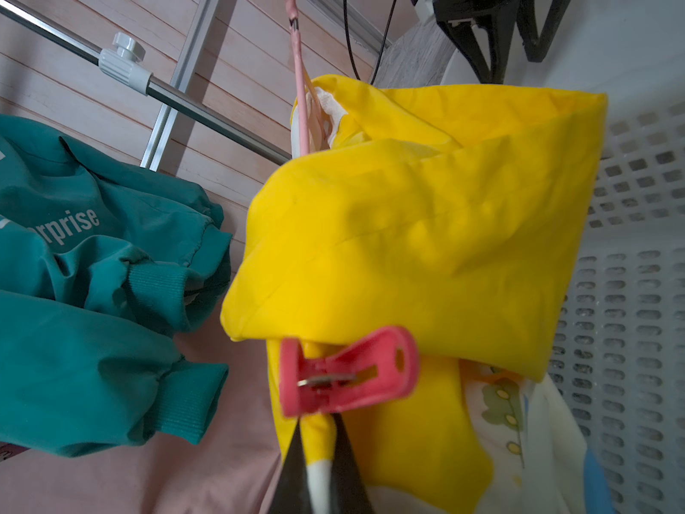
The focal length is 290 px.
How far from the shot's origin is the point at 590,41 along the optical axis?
0.288m

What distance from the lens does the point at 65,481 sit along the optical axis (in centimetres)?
20.6

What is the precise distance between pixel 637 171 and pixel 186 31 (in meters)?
0.733

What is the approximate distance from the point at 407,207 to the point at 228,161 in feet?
2.038

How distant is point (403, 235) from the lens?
97mm

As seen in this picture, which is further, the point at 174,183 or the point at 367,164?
the point at 174,183

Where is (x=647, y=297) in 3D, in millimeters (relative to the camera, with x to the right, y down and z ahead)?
(198, 25, 201)

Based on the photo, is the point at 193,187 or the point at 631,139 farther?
the point at 193,187

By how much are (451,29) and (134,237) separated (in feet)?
1.353

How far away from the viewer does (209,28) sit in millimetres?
585

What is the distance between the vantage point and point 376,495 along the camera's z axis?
106mm

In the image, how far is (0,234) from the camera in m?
0.181

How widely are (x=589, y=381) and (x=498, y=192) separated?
181 millimetres

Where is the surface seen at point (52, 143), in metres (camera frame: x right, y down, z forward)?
(-0.384, -0.141, 0.357)

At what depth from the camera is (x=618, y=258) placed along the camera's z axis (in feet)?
0.717

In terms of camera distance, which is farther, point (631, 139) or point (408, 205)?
point (631, 139)

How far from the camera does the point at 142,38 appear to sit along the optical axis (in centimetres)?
54.2

